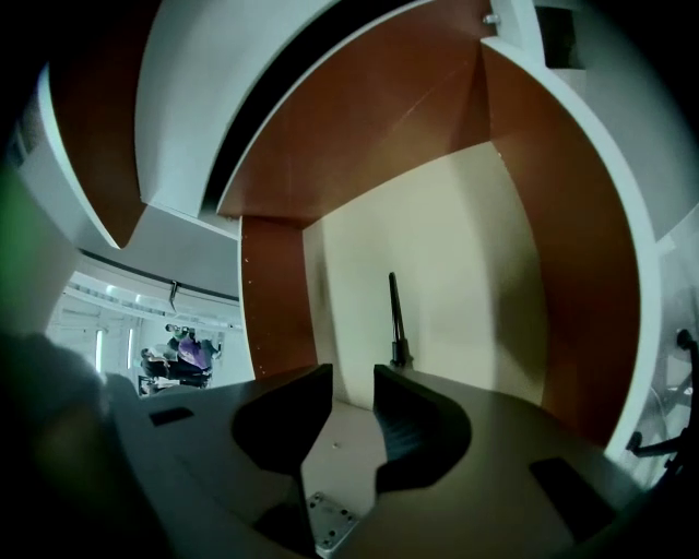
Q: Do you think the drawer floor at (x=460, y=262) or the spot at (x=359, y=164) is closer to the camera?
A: The drawer floor at (x=460, y=262).
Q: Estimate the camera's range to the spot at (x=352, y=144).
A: 10.7 centimeters.
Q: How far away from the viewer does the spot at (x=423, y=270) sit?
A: 12.7 centimeters.
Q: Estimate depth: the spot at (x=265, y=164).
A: 11.0 centimeters.
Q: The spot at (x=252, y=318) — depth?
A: 17.3 centimeters.
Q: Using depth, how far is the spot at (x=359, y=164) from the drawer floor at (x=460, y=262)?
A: 11.9 centimeters.
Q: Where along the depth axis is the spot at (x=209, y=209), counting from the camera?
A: 14.4 centimeters.
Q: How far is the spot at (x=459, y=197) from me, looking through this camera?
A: 10.5 centimeters.
